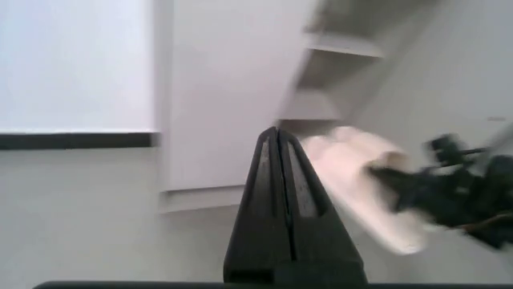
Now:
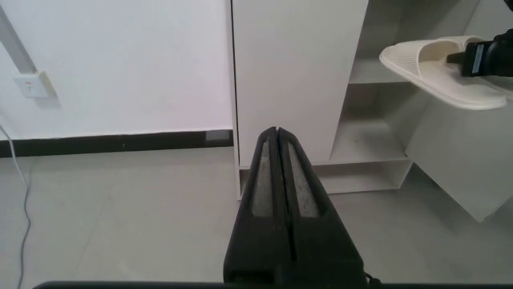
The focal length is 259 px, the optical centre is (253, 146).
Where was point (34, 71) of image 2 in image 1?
out of view
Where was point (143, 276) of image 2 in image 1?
out of view
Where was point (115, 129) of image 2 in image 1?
out of view
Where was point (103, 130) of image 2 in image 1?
out of view
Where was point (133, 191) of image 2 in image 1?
out of view
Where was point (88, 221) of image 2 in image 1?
out of view
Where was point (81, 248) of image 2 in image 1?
out of view
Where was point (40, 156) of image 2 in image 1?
out of view
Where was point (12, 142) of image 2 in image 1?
out of view
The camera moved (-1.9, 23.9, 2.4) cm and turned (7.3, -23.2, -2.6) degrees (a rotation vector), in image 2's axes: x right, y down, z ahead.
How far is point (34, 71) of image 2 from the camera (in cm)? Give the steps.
Match in image 1: out of view, so can't triangulate
Depth by eye ~ 61.1 cm
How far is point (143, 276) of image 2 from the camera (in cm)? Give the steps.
Match in image 1: out of view, so can't triangulate
Depth by eye ~ 52.3 cm
